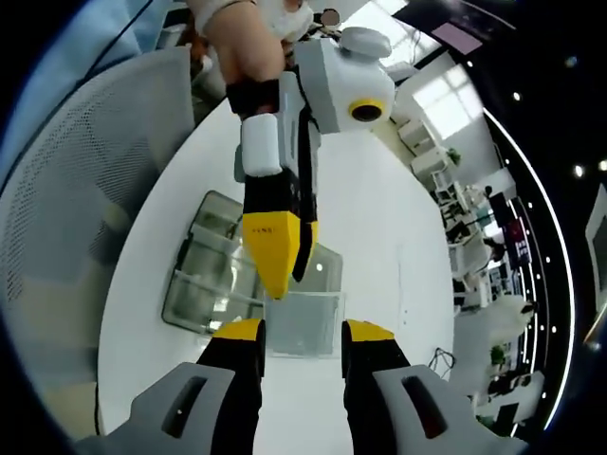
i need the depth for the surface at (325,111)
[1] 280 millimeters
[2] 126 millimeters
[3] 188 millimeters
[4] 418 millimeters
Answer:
2
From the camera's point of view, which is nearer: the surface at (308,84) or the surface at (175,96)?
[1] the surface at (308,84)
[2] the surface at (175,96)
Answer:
1
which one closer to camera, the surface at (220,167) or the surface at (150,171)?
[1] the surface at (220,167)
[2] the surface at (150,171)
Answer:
2
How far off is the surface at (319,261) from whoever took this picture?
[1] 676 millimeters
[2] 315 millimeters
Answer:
2
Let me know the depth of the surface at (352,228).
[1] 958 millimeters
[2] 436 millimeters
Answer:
2
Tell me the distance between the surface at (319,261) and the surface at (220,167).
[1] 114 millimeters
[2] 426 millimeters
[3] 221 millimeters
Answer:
3
